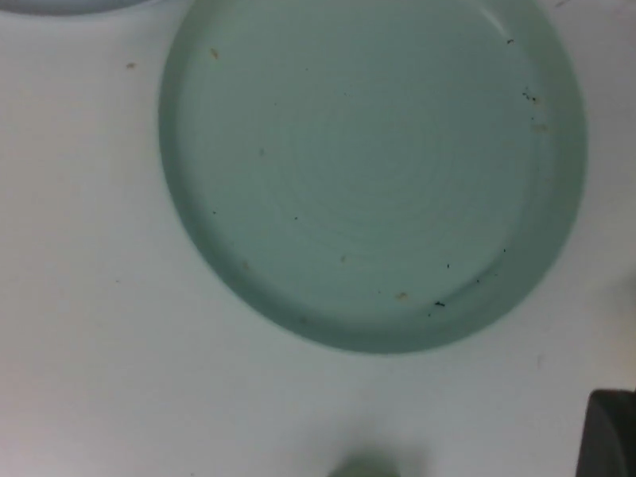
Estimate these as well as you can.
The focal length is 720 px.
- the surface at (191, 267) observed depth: 29.9 centimeters
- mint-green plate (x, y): (372, 153)
